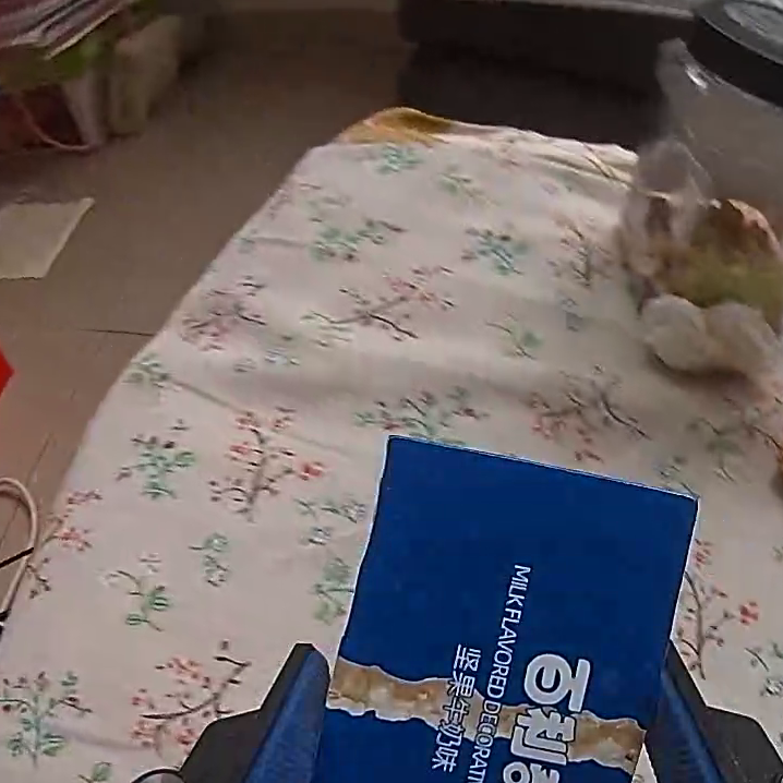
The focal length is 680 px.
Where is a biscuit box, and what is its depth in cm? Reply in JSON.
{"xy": [493, 694], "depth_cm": 10.6}
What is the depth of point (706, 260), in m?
0.315
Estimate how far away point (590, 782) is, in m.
0.102
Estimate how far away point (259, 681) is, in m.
0.244
